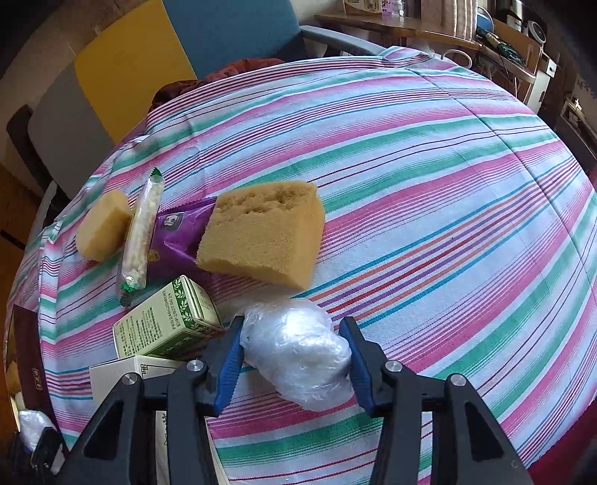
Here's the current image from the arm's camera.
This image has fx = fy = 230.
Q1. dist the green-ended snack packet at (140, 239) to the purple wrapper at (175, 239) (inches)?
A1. Around 1.2 in, point to point.

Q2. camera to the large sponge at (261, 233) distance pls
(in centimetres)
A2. The depth is 11.7 cm.

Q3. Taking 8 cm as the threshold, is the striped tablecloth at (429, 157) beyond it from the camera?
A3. Yes

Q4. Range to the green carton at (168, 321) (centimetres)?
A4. Somewhere near 10.9 cm.

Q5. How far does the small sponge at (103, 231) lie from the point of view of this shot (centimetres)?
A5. Maybe 15.8 cm.

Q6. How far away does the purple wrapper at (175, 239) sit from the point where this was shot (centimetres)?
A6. Depth: 13.2 cm.

